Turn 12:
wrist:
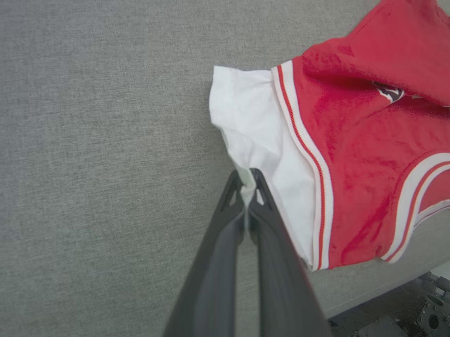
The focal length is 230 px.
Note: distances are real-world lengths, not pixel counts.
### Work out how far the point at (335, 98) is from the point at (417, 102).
100 millimetres.

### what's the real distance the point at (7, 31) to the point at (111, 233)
164 millimetres.

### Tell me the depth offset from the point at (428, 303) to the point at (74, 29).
-226 millimetres.

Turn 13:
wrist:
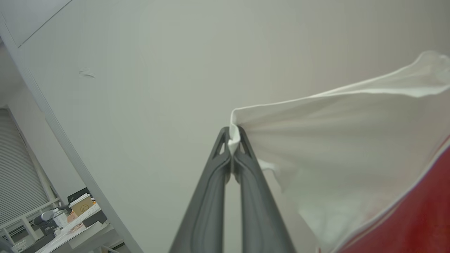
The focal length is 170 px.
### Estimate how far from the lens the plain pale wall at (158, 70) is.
359 millimetres.

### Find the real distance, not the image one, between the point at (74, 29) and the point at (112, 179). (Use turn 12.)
117 millimetres.

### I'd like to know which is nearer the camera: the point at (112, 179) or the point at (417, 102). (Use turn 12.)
The point at (112, 179).

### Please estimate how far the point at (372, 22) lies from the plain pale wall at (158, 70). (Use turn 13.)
482 millimetres.

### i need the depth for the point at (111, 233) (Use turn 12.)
150 millimetres.

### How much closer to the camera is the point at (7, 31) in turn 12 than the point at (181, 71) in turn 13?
196 millimetres.

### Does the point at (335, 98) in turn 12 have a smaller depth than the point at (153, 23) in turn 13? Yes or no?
Yes.

